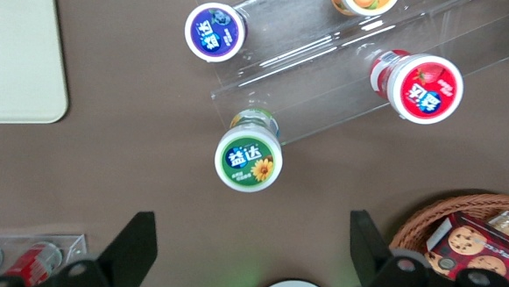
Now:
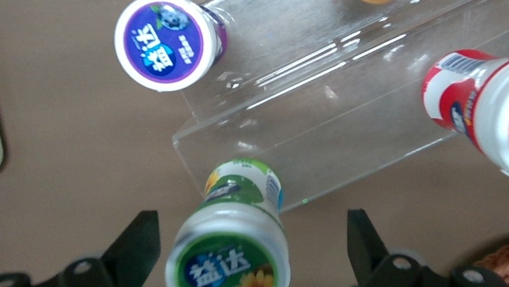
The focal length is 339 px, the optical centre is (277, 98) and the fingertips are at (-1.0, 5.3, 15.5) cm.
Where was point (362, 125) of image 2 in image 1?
[332, 92]
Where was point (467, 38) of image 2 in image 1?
[401, 42]
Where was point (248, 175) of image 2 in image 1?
[259, 117]
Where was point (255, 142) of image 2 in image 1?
[264, 99]
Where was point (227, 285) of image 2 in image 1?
[248, 166]
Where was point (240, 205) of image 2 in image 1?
[256, 125]
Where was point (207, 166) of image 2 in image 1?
[231, 112]
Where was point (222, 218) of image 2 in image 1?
[247, 130]
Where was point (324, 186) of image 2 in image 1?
[306, 131]
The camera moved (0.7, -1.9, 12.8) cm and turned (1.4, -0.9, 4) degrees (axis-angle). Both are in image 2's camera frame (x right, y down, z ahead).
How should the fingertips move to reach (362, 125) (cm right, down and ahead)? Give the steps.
Same point in image 1: (332, 92)
Lens distortion: small
Corrected for the turn = (332, 92) rotated by (-1.4, 0.9, -4) degrees = (337, 96)
Disparity in y = 96 − 125 = -29 px
Pixels from centre = 96 − 98 = -2 px
Depth = (focal length × move down − pixels from centre × move ahead) ÷ disparity = (339 × (-1.9) − (-2) × 12.8) ÷ (-29) = (-644.1 − (-25.6)) ÷ (-29) = -618.5 ÷ (-29) = 21.3 cm
Right of the camera = (x − centre x) × depth ÷ focal length = (362 − 277) × 21.3 ÷ 339 = 5.3 cm
Down from the camera = (y − centre y) × depth ÷ focal length = (125 − 98) × 21.3 ÷ 339 = 1.7 cm
From the fingertips = (right, down, depth) − fingertips = (5.3, 1.7, 21.3) − (-1.0, 5.3, 15.5) = (6.3, -3.6, 5.8) cm
Is that point where the fingertips would close? no
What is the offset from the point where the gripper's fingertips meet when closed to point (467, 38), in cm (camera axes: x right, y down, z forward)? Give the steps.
Same point in image 1: (401, 42)
Lens distortion: small
Corrected for the turn = (401, 42) rotated by (-1.4, 0.9, -4) degrees = (403, 41)
Disparity in x = 403 − 467 = -64 px
Pixels from centre = 403 − 277 = 126 px
Depth = (focal length × move right − pixels from centre × move ahead) ÷ disparity = (339 × 0.7 − 126 × 12.8) ÷ (-64) = (237.3 − 1612.8) ÷ (-64) = -1375.5 ÷ (-64) = 21.5 cm
Right of the camera ≈ 12.2 cm
Down from the camera ≈ -3.9 cm
From the fingertips = (right, down, depth) − fingertips = (12.2, -3.9, 21.5) − (-1.0, 5.3, 15.5) = (13.2, -9.2, 6.0) cm
Is that point where the fingertips would close? no
